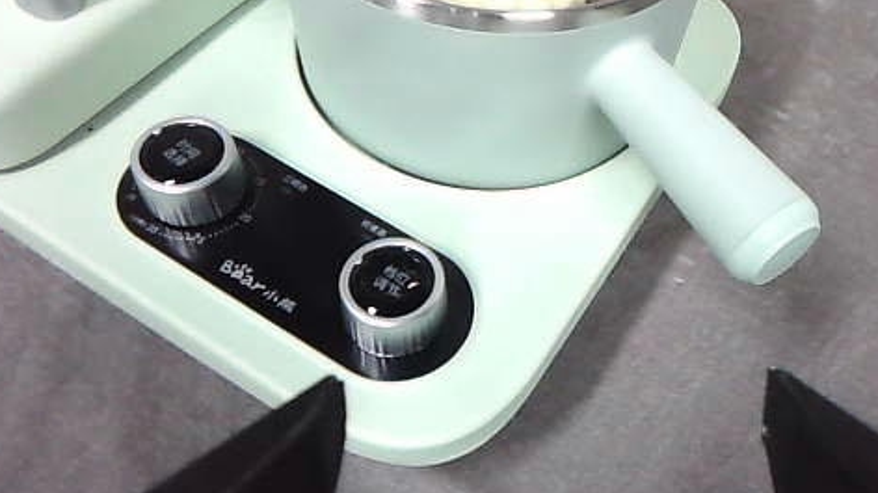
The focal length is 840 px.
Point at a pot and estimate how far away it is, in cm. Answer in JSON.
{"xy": [462, 95], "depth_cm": 26.7}
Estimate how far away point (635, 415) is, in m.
0.322
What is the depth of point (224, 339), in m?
0.263
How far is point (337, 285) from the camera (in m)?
0.277
